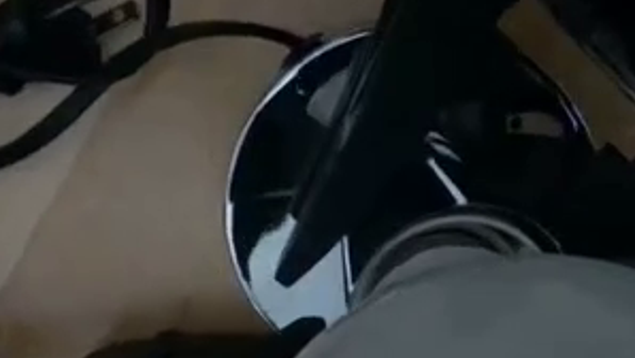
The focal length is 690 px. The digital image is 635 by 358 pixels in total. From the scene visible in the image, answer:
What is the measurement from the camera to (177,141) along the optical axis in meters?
0.202

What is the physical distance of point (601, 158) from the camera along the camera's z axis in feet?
0.438

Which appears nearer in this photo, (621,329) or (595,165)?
(621,329)

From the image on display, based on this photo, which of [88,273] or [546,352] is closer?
[546,352]

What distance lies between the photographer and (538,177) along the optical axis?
0.442ft

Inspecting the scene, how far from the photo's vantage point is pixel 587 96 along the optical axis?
0.183 meters

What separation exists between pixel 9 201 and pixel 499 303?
180 mm

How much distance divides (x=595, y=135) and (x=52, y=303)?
0.543 feet

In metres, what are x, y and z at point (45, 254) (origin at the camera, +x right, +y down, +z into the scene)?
(-0.077, 0.022, 0.212)

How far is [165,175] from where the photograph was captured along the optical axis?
20.4 cm

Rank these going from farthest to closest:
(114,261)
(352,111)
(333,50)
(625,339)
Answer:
(114,261), (333,50), (352,111), (625,339)

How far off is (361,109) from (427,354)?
0.198 ft

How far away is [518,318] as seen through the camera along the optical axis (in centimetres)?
5.9

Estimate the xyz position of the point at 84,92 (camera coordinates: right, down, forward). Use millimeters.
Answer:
(-61, -23, 198)

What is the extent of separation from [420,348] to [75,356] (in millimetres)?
182

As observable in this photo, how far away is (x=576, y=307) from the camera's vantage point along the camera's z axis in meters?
0.060

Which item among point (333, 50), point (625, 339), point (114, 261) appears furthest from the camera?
point (114, 261)

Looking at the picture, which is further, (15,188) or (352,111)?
(15,188)

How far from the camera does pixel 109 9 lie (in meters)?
0.196

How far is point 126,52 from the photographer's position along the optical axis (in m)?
0.195

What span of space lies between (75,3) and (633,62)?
14.5cm

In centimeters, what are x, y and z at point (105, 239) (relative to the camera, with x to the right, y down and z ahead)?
(-6.0, 1.8, 21.0)

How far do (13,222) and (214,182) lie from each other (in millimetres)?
59
